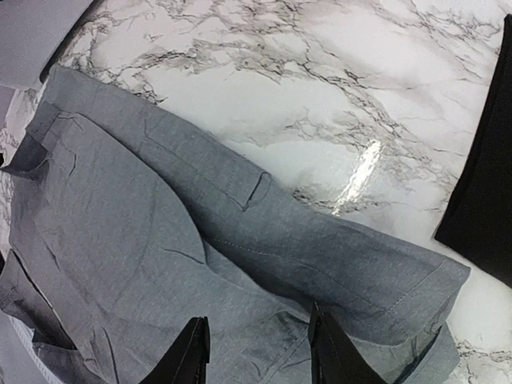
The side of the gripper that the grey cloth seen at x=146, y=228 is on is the left.
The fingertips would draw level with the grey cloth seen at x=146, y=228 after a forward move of 0.140 meters.
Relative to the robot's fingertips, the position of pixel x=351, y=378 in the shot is lower.
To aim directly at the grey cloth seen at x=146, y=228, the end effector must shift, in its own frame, down.
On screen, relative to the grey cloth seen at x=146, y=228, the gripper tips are lower.
